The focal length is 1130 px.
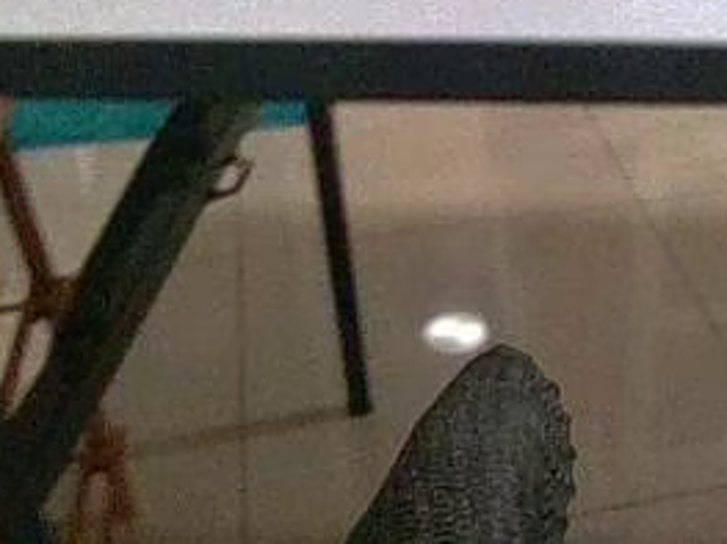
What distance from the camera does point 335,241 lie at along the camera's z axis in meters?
1.015

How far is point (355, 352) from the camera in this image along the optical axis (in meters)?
1.090

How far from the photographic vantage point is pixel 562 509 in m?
0.086

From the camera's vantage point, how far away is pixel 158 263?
64.1cm

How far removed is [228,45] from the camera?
0.979 ft

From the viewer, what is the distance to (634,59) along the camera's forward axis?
279 millimetres

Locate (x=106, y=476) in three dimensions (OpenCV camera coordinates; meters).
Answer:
(-0.217, 0.179, 1.018)

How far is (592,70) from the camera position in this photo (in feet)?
0.930

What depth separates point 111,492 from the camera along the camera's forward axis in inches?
39.98

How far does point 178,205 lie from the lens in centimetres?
68.5
